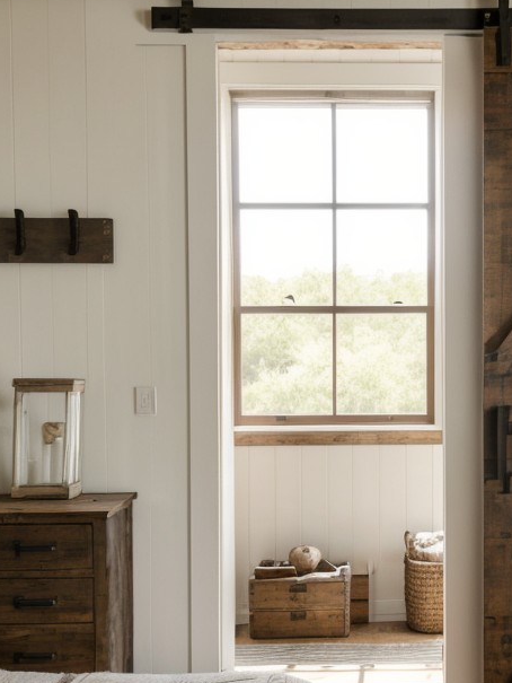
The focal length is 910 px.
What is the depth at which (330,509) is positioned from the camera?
4.64m

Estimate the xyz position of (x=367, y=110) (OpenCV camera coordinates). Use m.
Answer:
(0.58, -1.20, 4.67)

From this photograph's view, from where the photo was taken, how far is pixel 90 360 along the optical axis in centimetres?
323

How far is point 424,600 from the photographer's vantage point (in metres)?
4.35

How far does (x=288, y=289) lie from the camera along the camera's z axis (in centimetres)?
475

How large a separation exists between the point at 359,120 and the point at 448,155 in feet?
5.24

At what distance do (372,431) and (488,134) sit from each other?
1936 millimetres

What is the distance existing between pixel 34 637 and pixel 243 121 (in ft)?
9.29

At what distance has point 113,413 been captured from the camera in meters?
3.23

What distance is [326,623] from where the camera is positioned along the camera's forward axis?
4334 millimetres

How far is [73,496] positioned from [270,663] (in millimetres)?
1482

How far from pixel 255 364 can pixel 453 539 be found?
1.84 metres

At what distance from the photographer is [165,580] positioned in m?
3.21

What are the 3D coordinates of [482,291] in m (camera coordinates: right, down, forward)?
(0.79, -0.17, 3.13)

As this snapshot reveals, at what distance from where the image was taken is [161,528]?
322 cm

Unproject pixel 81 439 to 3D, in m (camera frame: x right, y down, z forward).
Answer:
(-0.61, 0.35, 3.24)

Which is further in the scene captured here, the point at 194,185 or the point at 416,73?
the point at 416,73

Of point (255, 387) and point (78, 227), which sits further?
point (255, 387)

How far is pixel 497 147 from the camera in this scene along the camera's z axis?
10.1ft

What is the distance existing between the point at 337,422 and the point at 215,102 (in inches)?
81.3
